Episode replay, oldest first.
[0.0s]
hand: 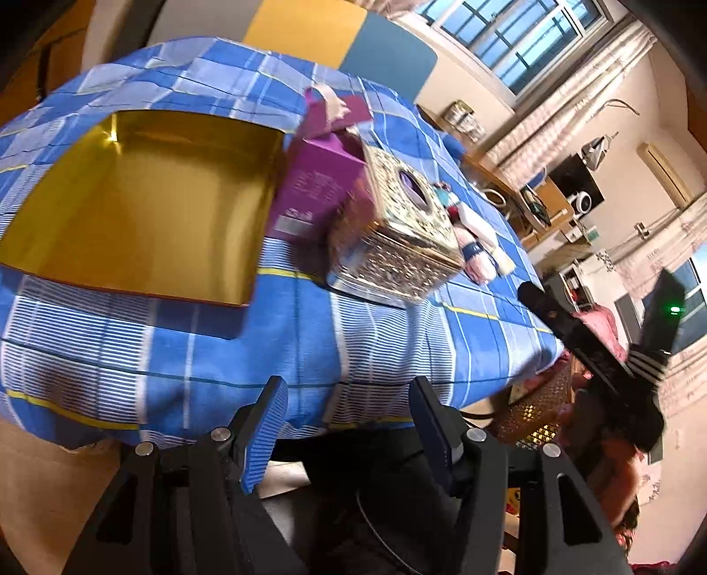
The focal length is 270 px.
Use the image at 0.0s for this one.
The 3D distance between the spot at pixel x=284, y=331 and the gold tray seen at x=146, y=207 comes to 20.5 cm.
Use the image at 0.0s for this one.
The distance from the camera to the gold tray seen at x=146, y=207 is 21.8 cm.
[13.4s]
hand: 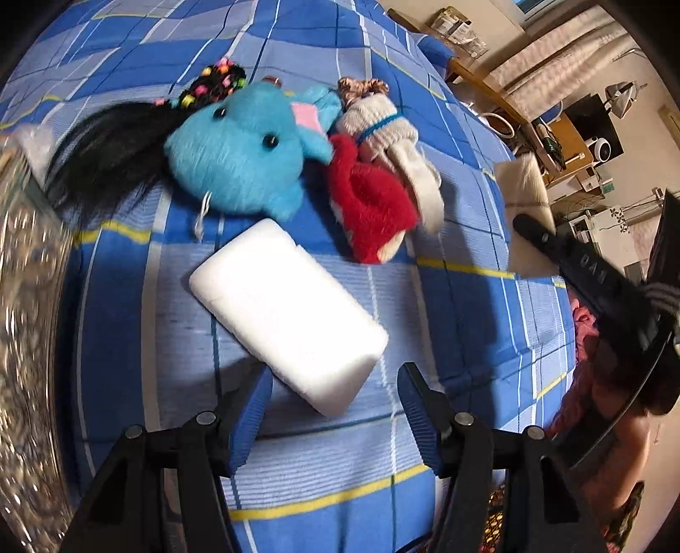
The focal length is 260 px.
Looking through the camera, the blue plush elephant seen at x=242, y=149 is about 10.2 cm away.
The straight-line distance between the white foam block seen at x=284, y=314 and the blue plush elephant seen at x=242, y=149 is 8.2 cm.
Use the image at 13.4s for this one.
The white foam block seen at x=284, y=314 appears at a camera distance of 12.2 cm.
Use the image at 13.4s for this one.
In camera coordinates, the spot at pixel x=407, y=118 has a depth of 24.3 cm.
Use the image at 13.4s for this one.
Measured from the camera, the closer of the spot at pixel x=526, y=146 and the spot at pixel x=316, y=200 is the spot at pixel x=316, y=200.
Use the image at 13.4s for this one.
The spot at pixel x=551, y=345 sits 27.6 cm from the camera.
